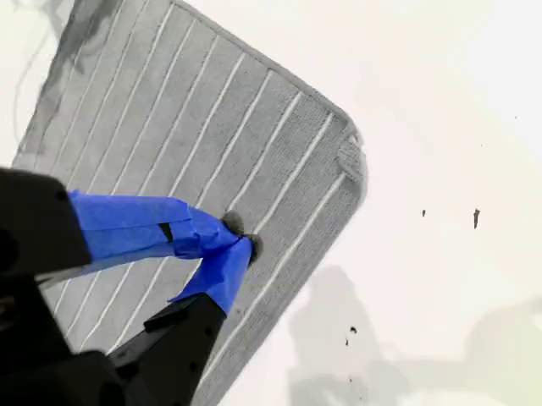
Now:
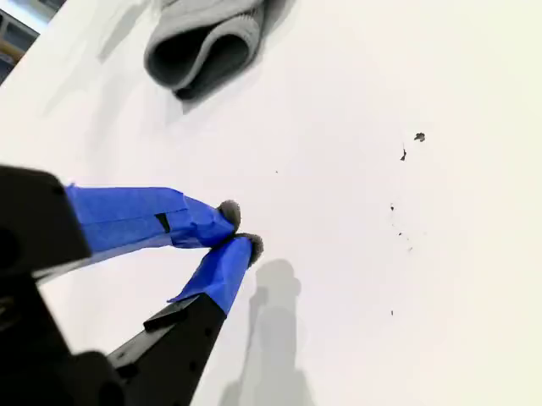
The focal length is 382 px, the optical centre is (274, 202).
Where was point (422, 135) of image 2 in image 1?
[354, 327]
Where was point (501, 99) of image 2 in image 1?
[396, 308]
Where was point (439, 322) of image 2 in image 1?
out of view
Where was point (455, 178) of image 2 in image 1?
[381, 361]
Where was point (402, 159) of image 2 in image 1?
[345, 343]
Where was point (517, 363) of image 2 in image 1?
out of view
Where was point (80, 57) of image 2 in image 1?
out of view
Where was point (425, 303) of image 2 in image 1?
out of view
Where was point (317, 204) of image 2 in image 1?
[296, 371]
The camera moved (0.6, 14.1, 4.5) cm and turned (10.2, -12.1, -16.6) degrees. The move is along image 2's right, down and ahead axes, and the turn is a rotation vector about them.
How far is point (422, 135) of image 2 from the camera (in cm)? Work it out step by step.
In image 1: (354, 327)
Lens distortion: small
Corrected for the turn = (354, 327) rotated by (-10.2, 12.1, 16.6) degrees = (396, 452)
Disparity in y = 452 - 135 = 317 px
Pixels from centre = 452 - 202 = 250 px
Depth = (focal length * move down - pixels from centre * move ahead) / disparity = (382 * 14.1 - 250 * 4.5) / 317 = (5386.2 - 1125) / 317 = 4261.2 / 317 = 13.4 cm
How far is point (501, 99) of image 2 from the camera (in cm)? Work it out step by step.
In image 1: (396, 308)
Lens distortion: small
Corrected for the turn = (396, 308) rotated by (-10.2, 12.1, 16.6) degrees = (452, 449)
Disparity in y = 449 - 99 = 350 px
Pixels from centre = 449 - 202 = 247 px
Depth = (focal length * move down - pixels from centre * move ahead) / disparity = (382 * 14.1 - 247 * 4.5) / 350 = (5386.2 - 1111.5) / 350 = 4274.7 / 350 = 12.2 cm
